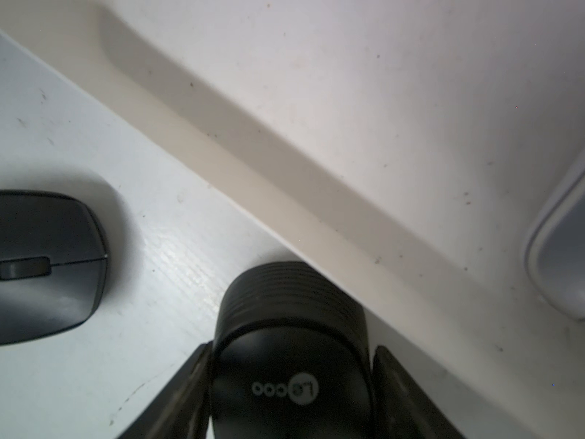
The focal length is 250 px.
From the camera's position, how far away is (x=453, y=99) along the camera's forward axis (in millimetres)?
94

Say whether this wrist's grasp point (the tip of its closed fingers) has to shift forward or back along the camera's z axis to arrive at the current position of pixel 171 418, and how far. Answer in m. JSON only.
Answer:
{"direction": "back", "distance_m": 0.030}

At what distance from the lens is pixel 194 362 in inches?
3.26

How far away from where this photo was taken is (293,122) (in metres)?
0.098

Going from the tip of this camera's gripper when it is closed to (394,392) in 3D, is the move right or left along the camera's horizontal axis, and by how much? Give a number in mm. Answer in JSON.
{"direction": "right", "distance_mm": 32}

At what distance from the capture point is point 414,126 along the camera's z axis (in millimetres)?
96

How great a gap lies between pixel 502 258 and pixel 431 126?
5.5 cm

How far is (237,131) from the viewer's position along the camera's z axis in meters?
0.100

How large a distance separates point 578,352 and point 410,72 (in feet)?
0.390

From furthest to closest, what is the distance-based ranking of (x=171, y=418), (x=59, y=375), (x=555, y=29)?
(x=59, y=375)
(x=555, y=29)
(x=171, y=418)

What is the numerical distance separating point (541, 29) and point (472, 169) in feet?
0.169

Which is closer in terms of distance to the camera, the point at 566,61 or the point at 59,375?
the point at 566,61

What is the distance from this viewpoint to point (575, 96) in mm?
91

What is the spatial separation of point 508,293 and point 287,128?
105 millimetres

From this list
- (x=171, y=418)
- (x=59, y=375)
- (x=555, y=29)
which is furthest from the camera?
(x=59, y=375)

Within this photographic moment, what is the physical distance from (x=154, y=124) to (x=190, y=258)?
5.5 cm

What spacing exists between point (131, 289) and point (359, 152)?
0.112 meters

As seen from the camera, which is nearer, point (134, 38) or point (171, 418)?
point (171, 418)

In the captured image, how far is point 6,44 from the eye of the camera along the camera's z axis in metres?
0.105

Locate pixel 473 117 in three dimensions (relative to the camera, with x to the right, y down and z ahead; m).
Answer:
(0.068, -0.036, 0.094)

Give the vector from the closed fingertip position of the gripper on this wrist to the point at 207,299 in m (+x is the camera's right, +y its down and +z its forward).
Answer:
(-0.035, -0.018, 0.011)

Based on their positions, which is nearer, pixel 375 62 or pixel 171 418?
pixel 171 418

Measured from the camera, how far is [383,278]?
0.100 m

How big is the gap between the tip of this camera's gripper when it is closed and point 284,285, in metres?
0.032

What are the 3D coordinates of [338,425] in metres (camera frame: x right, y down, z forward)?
(0.013, 0.057, 0.074)

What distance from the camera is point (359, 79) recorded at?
96 mm

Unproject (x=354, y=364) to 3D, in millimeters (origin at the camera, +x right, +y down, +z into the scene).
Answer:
(18, 40, 74)
